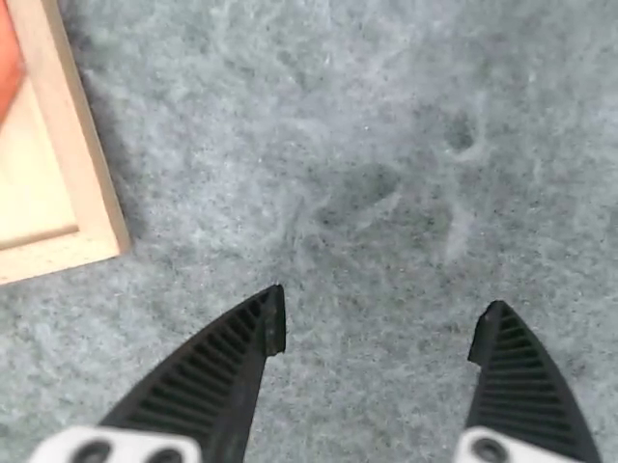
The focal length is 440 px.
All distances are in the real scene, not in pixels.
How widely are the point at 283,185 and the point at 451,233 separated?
0.187ft

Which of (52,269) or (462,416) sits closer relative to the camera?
(52,269)

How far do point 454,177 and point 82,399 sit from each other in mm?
143

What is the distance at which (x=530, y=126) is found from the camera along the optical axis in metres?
0.139

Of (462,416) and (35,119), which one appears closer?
(35,119)

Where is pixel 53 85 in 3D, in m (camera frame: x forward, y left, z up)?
(0.123, 0.070, 0.040)

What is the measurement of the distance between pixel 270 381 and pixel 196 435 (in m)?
0.071

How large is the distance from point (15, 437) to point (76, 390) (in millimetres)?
28

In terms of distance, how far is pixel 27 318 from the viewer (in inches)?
5.60

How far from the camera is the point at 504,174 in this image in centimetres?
14.1

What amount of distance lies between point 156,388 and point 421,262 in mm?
91

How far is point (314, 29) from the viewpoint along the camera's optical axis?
132 millimetres

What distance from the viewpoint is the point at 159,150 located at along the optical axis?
5.38 inches

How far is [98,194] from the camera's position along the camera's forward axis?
128mm

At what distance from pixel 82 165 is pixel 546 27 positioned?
5.72 inches

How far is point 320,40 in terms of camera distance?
0.436ft

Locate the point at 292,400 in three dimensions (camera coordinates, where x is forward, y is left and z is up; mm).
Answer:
(149, 4, -59)

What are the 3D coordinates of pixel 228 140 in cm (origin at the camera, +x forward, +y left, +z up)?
(13.7, 2.4, 2.7)

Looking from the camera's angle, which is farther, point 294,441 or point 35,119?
point 294,441

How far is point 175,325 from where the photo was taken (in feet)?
0.474

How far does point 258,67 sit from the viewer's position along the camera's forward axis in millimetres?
133
